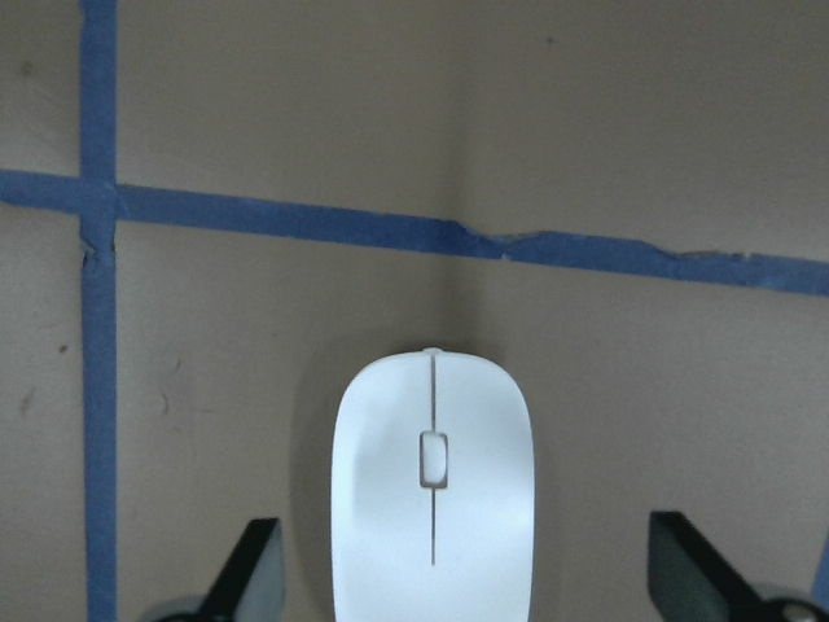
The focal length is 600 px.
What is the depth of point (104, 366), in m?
0.18
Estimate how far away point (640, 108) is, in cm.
16.6
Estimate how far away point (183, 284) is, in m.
0.18
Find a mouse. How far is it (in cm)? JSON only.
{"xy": [433, 469], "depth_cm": 16.6}
